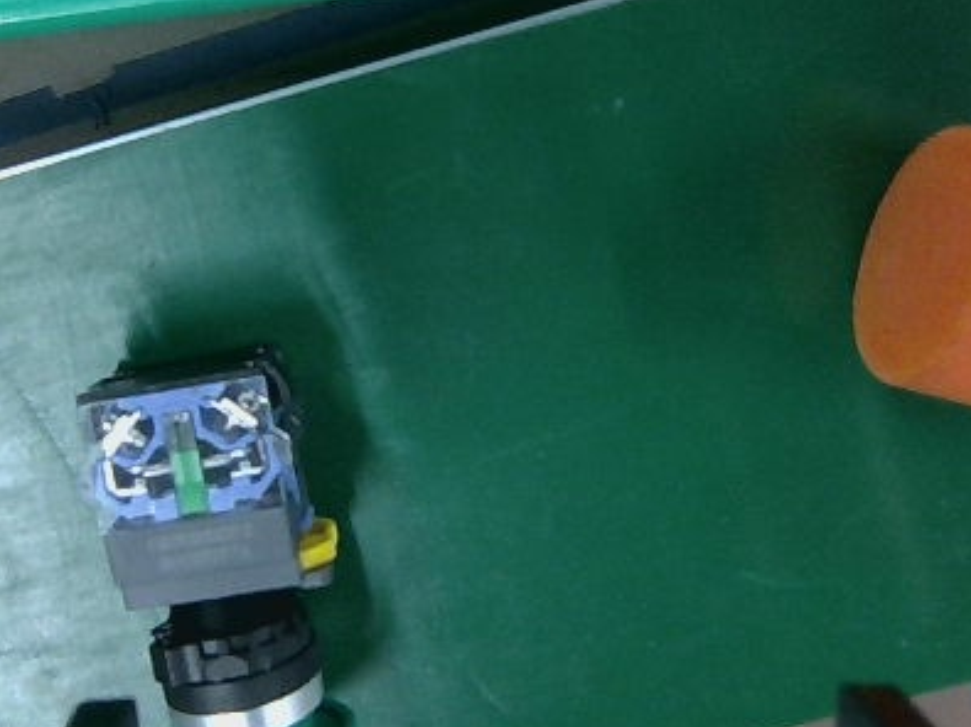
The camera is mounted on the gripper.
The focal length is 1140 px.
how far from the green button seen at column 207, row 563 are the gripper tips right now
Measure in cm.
approx. 6.2 cm

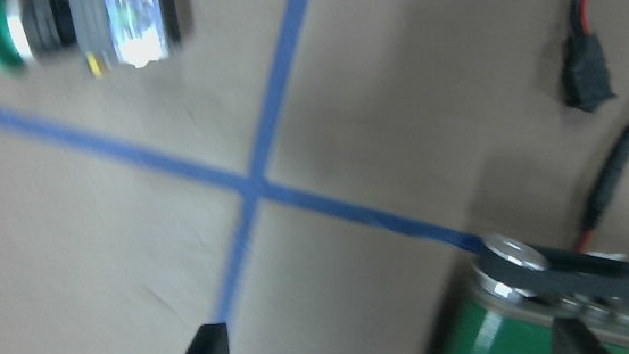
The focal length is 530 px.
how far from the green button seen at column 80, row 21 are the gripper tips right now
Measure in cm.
approx. 18.4 cm

